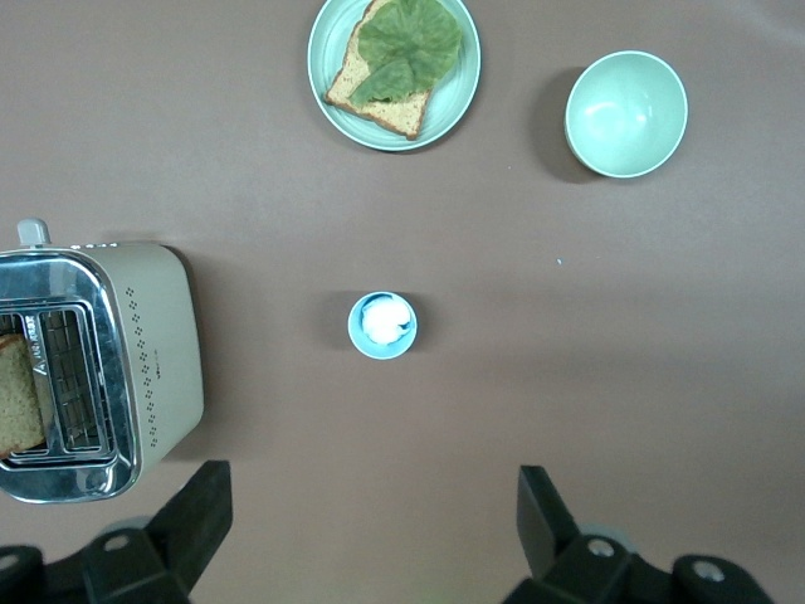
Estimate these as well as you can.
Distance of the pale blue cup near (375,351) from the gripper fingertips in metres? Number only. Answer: 0.398
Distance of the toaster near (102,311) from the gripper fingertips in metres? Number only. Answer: 0.403
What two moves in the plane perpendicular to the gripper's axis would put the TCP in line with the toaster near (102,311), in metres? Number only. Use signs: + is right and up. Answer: [-0.275, 0.033]
